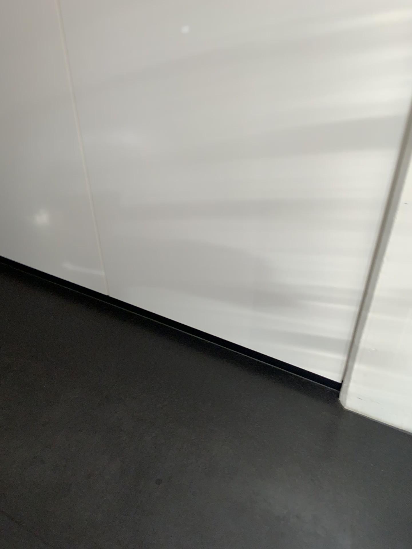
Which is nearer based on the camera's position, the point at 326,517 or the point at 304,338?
the point at 326,517

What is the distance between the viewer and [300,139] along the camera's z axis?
51.4 inches

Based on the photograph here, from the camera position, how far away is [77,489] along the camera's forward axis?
1.47m

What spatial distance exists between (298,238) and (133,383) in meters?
0.88

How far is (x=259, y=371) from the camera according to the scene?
1875mm

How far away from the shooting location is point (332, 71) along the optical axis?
1171 millimetres

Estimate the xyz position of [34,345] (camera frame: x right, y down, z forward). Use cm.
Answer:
(-76, 32, 200)

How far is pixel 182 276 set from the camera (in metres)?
1.85

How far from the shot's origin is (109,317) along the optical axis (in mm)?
2160

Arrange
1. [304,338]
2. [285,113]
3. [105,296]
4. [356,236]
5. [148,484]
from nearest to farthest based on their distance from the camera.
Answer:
[285,113] < [356,236] < [148,484] < [304,338] < [105,296]

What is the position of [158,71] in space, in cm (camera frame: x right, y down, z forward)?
(-15, -62, 140)

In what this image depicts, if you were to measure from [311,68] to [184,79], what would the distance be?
1.29ft

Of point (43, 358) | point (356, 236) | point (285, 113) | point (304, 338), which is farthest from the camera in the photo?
point (43, 358)

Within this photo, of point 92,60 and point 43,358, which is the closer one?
point 92,60

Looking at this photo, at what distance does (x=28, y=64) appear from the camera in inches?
64.8

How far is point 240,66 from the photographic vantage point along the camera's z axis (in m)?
1.27

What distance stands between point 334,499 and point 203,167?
1.15m

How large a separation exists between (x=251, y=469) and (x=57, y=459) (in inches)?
25.9

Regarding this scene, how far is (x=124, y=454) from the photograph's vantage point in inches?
61.9

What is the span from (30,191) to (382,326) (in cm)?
156

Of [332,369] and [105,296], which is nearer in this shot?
[332,369]

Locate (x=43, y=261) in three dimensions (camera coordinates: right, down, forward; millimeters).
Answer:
(-822, -57, 2285)

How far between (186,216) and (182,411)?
2.40 feet
